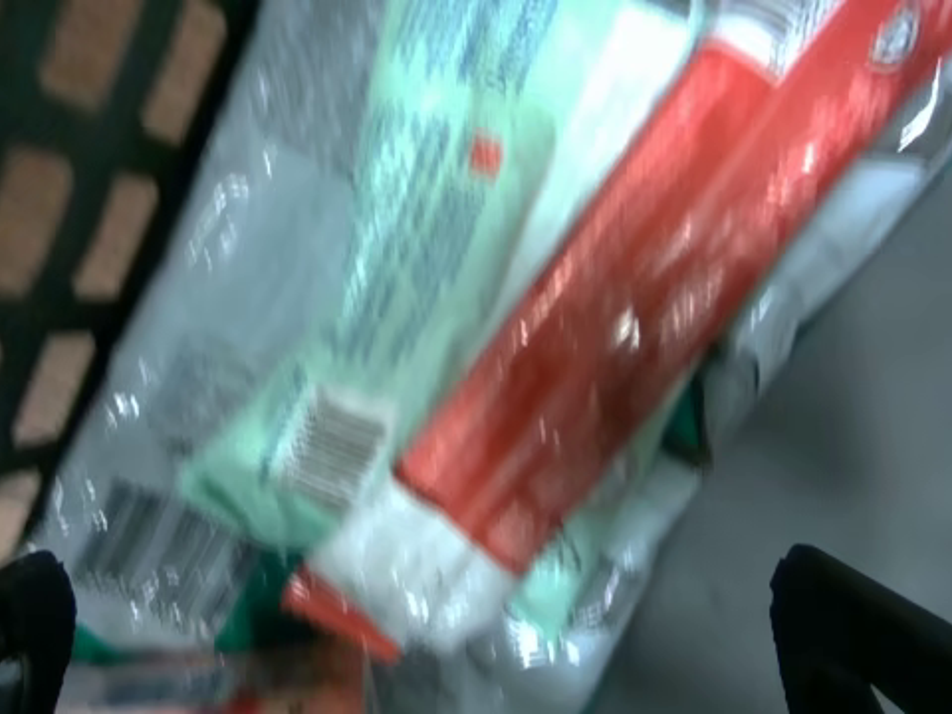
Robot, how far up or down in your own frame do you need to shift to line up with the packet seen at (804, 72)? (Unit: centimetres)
You need 6.9 cm up.
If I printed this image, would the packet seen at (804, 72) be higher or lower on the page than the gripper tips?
In the image, the packet seen at (804, 72) appears higher than the gripper tips.
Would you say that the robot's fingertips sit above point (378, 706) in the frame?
Yes.
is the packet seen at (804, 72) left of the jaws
No
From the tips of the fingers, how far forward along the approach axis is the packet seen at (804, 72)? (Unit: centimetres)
Around 3.1 cm forward.
